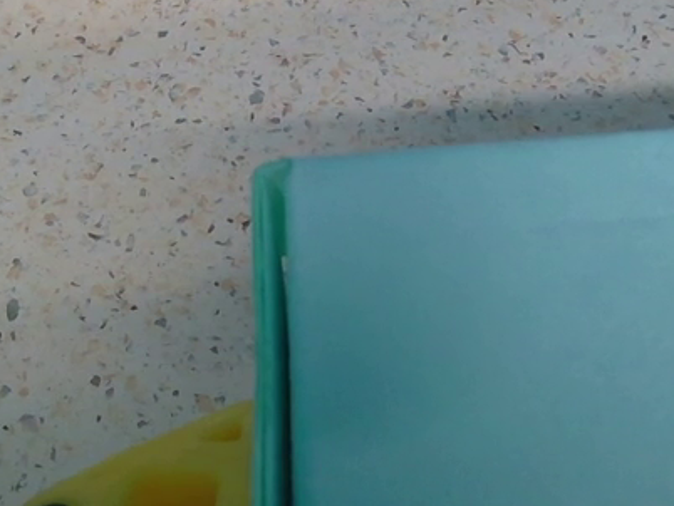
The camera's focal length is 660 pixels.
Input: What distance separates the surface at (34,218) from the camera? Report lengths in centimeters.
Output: 16.8 centimeters
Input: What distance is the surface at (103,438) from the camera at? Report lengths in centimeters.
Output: 14.7 centimeters
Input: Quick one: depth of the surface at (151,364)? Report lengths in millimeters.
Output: 153 millimeters
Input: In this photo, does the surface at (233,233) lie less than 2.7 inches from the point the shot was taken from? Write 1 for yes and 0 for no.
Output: 0
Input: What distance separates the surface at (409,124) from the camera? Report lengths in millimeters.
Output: 178 millimeters
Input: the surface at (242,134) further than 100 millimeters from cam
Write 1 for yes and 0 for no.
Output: 1
